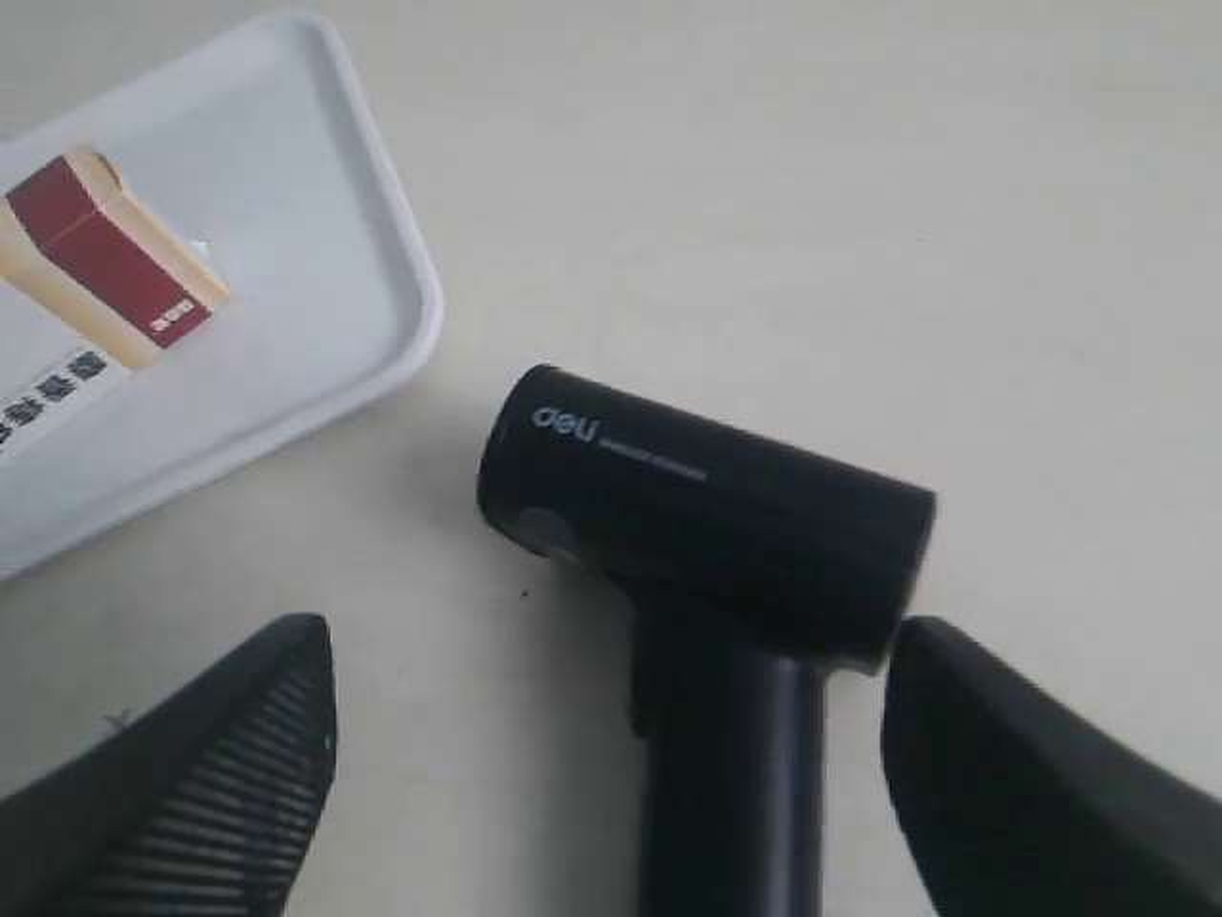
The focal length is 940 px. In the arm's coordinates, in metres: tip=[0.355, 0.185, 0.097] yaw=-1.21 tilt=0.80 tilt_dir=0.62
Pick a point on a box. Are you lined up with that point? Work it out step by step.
Box: at (104, 287)
Going straight down, the gripper lands at: (706, 743)
Gap right in the picture ≈ -0.180 m
Gap up in the picture ≈ 0.132 m
Picture right, in the arm's axes = (cos(yaw), sin(yaw)) = (cos(-1.21), sin(-1.21)) = (0.353, -0.936)
Picture up, in the arm's axes = (-sin(yaw), cos(yaw)) = (0.936, 0.353)
Move = gap right × picture right + gap up × picture up = -0.180 × (0.353, -0.936) + 0.132 × (0.936, 0.353) = (0.060, 0.215) m
Target = tip + move = (0.355, 0.185) + (0.060, 0.215) = (0.415, 0.400) m
Length of the move = √(0.060² + 0.215²) = 0.223 m
Lined up (within 0.02 m)? 0.223 ≥ 0.02, so no
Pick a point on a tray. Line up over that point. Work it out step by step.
Tray: at (291, 191)
Going straight down, the gripper lands at: (706, 743)
Gap right in the picture ≈ -0.151 m
Gap up in the picture ≈ 0.193 m
Picture right, in the arm's axes = (cos(yaw), sin(yaw)) = (cos(-1.21), sin(-1.21)) = (0.353, -0.936)
Picture up, in the arm's axes = (-sin(yaw), cos(yaw)) = (0.936, 0.353)
Move = gap right × picture right + gap up × picture up = -0.151 × (0.353, -0.936) + 0.193 × (0.936, 0.353) = (0.127, 0.209) m
Target = tip + move = (0.355, 0.185) + (0.127, 0.209) = (0.482, 0.394) m
Length of the move = √(0.127² + 0.209²) = 0.245 m
Already lined up (within 0.02 m)? 0.245 ≥ 0.02, so no
